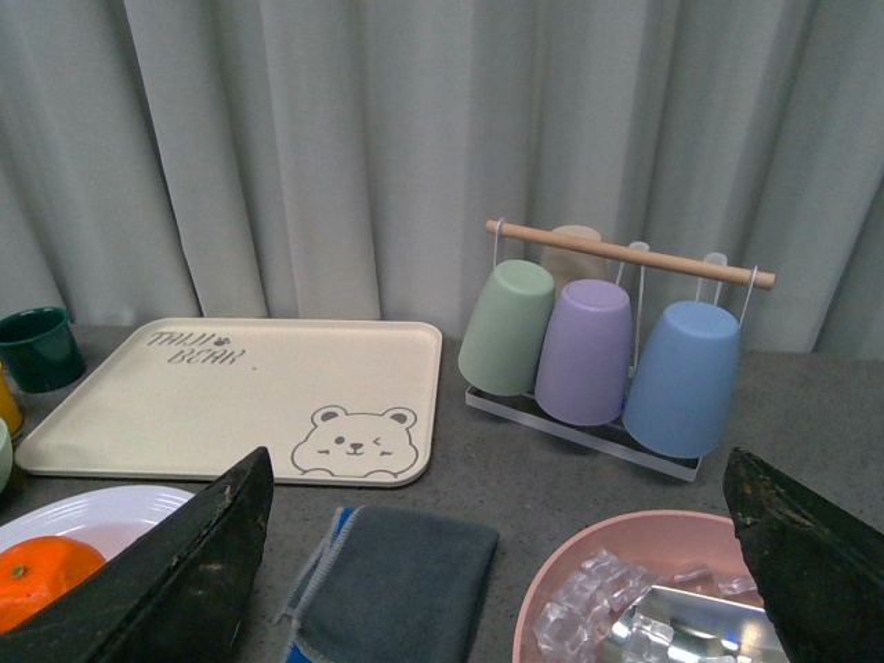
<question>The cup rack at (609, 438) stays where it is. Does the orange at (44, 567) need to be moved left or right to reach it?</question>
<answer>Right.</answer>
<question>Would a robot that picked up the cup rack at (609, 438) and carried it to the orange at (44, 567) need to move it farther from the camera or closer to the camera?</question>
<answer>Closer.</answer>
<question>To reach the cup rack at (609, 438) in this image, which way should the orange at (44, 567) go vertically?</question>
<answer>Up.</answer>
